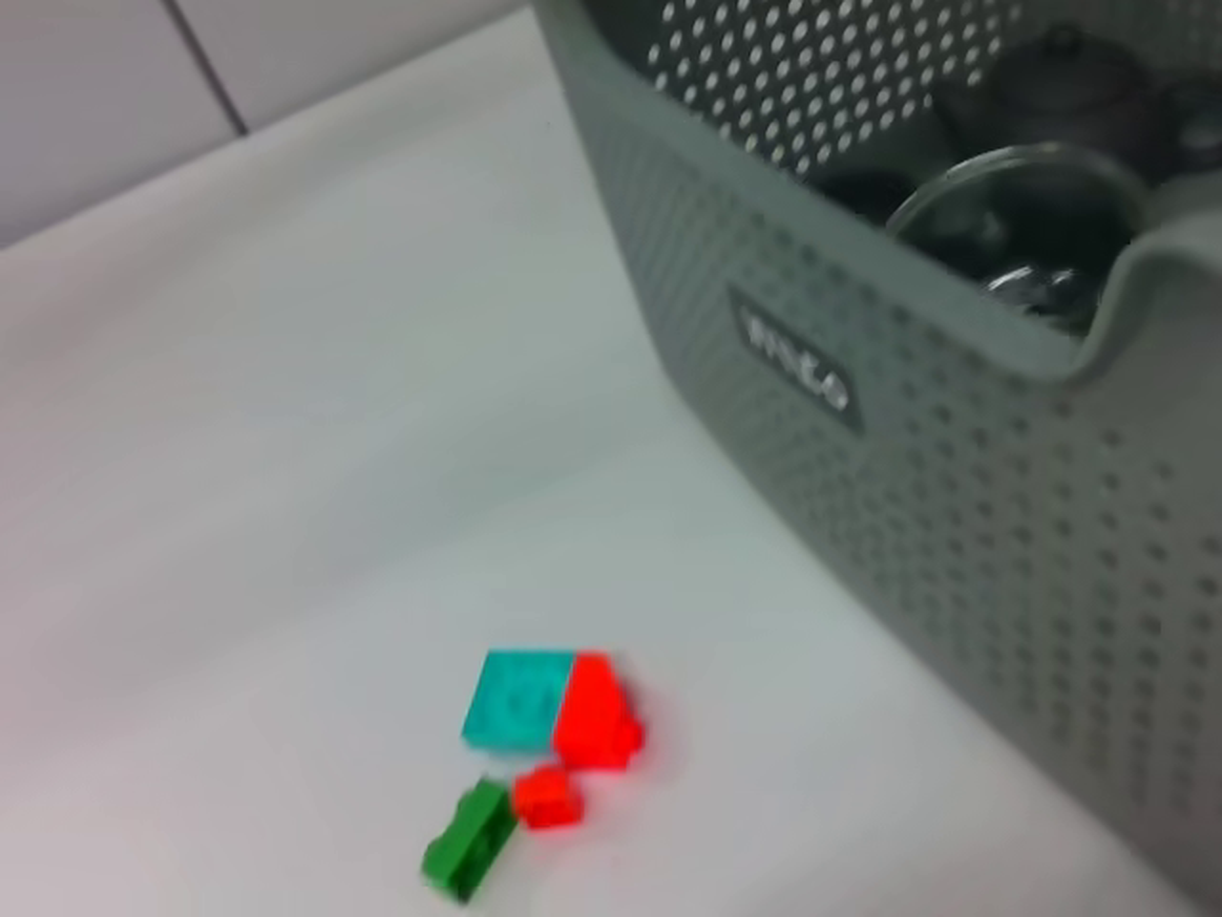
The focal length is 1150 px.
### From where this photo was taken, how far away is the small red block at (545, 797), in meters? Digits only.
0.315

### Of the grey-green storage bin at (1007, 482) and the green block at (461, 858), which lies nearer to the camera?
grey-green storage bin

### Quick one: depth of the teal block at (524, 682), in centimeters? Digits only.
34.8

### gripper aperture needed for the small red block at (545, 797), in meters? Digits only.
0.018

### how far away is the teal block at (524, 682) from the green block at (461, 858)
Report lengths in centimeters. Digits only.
5.7

